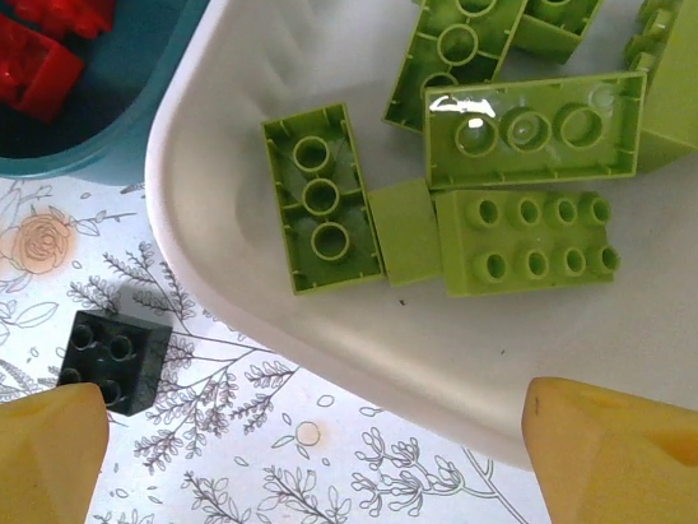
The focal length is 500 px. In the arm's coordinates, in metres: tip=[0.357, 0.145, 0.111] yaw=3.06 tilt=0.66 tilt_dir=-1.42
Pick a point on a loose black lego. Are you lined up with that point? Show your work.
Loose black lego: at (115, 358)
Spot straight below the gripper: (336, 386)
Offset right in the image ≈ -0.085 m
Offset up in the image ≈ 0.003 m
Image right, in the arm's axes = (cos(yaw), sin(yaw)) = (cos(3.06), sin(3.06)) = (-0.997, 0.082)
Image up, in the arm's axes = (-sin(yaw), cos(yaw)) = (-0.082, -0.997)
Move = offset right × image right + offset up × image up = -0.085 × (-0.997, 0.082) + 0.003 × (-0.082, -0.997) = (0.084, -0.010) m
New position = tip + move = (0.357, 0.145) + (0.084, -0.010) = (0.441, 0.135) m
Distance to move = √(0.084² + (-0.010)²) = 0.085 m
Lined up (within 0.02 m)? 0.085 ≥ 0.02, so no
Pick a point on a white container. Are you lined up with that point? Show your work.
White container: at (217, 283)
Spot straight below the gripper: (336, 386)
Offset right in the image ≈ -0.032 m
Offset up in the image ≈ 0.026 m
Image right, in the arm's axes = (cos(yaw), sin(yaw)) = (cos(3.06), sin(3.06)) = (-0.997, 0.082)
Image up, in the arm's axes = (-sin(yaw), cos(yaw)) = (-0.082, -0.997)
Move = offset right × image right + offset up × image up = -0.032 × (-0.997, 0.082) + 0.026 × (-0.082, -0.997) = (0.030, -0.029) m
New position = tip + move = (0.357, 0.145) + (0.030, -0.029) = (0.387, 0.116) m
Distance to move = √(0.030² + (-0.029)²) = 0.042 m
Lined up (within 0.02 m)? 0.042 ≥ 0.02, so no
